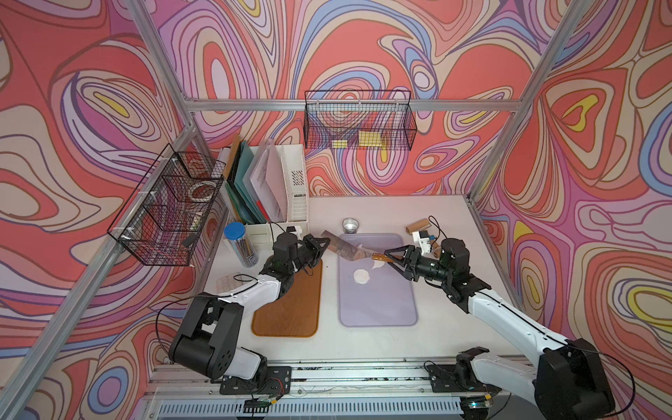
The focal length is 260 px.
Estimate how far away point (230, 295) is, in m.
0.513
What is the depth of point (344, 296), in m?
0.910
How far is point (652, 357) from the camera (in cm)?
55.0
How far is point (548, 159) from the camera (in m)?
0.809
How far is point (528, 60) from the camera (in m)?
0.820
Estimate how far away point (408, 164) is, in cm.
113.3
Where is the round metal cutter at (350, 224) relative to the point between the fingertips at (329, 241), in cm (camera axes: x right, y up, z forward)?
8.1, 5.4, 24.0
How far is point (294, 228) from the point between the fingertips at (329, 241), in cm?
12.6
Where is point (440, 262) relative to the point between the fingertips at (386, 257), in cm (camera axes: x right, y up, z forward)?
12.0, 0.2, -11.6
